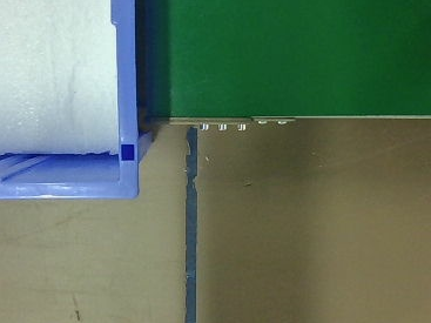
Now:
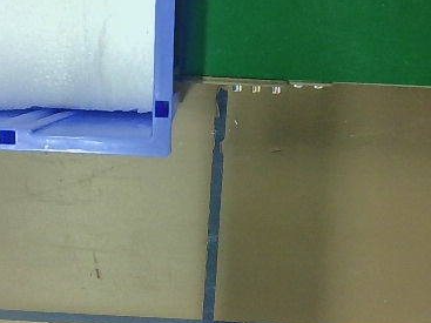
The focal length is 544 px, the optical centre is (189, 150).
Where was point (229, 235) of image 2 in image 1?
[206, 270]
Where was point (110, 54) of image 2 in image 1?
[80, 99]
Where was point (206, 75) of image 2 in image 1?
[172, 116]
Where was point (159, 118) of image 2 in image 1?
[125, 161]
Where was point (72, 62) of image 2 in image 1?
[43, 109]
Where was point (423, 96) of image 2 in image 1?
[386, 125]
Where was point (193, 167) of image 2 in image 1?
[167, 205]
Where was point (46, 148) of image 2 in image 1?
[16, 195]
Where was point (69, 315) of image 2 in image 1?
out of view
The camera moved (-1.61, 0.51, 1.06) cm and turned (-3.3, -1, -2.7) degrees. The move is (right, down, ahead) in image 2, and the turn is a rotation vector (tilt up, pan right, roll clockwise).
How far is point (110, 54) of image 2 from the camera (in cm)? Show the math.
Same point in image 1: (80, 99)
Lens distortion: small
Without the rotation = (80, 99) rotated by (3.3, 1, 2.7) degrees = (92, 63)
Parallax in x = 92 - 110 = -18 px
Pixels from centre = 92 - 189 = -97 px
Depth = (focal length · move right - pixels from centre · move ahead) / parallax = (544 · (-1.61) - (-97) · 1.06) / (-18) = (-875.84 - (-102.82)) / (-18) = -773.02 / (-18) = 42.9 cm
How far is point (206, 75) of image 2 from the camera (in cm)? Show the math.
Same point in image 1: (172, 116)
Lens distortion: small
Without the rotation = (172, 116) rotated by (3.3, 1, 2.7) degrees = (184, 84)
Parallax in x = 184 - 206 = -22 px
Pixels from centre = 184 - 189 = -5 px
Depth = (focal length · move right - pixels from centre · move ahead) / parallax = (544 · (-1.61) - (-5) · 1.06) / (-22) = (-875.84 - (-5.3)) / (-22) = -870.54 / (-22) = 39.6 cm
